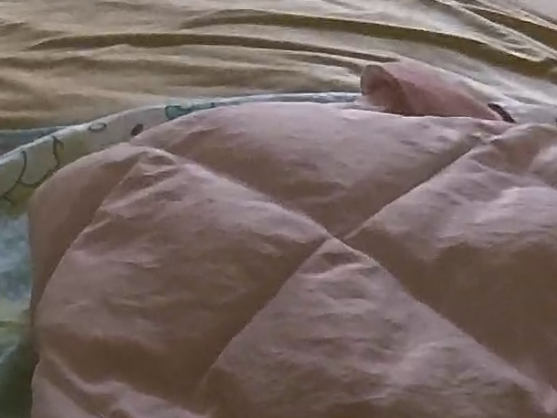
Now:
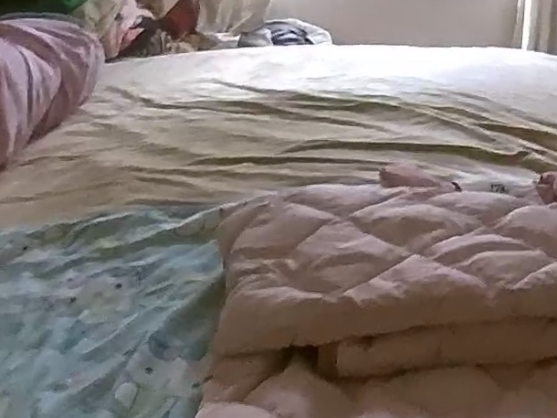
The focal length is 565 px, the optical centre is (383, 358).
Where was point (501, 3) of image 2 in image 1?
out of view
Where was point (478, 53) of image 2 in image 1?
out of view
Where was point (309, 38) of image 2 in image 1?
out of view
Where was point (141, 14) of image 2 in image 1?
out of view
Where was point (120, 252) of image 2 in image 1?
out of view
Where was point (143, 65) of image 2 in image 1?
out of view
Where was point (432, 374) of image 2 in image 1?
out of view
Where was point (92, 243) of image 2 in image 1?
out of view
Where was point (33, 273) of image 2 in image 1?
out of view
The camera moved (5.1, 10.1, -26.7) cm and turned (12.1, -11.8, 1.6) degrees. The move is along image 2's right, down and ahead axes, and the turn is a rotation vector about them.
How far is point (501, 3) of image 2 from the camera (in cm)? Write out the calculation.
Match in image 1: out of view, so can't triangulate
Depth by eye ~ 236.3 cm
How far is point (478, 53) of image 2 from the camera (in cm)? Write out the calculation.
Match in image 1: out of view, so can't triangulate
Depth by eye ~ 144.5 cm
